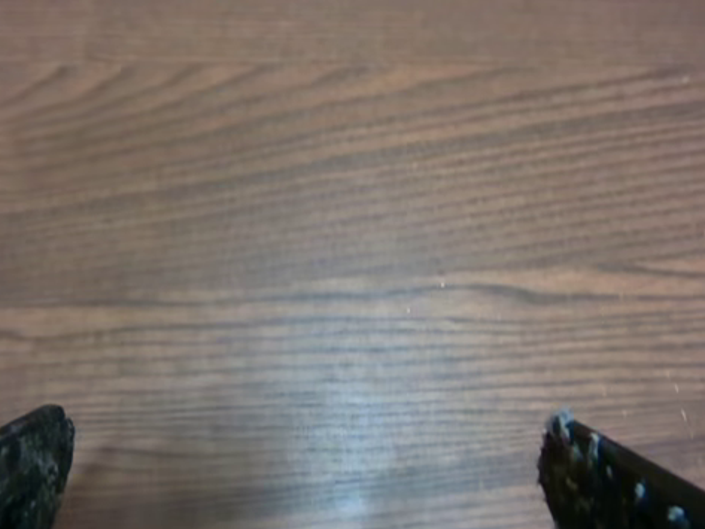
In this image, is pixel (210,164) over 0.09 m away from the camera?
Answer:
yes
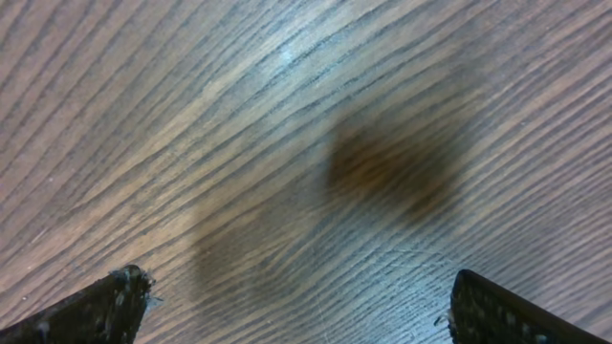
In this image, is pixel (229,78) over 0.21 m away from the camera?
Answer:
no
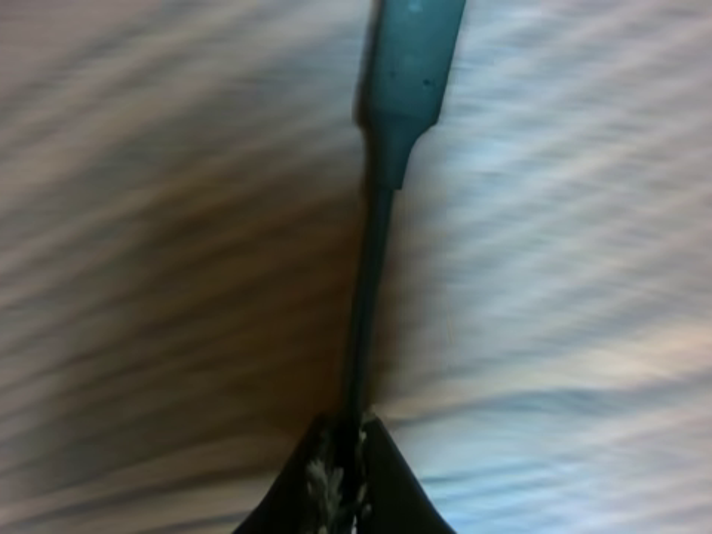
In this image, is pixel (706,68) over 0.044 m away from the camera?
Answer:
yes
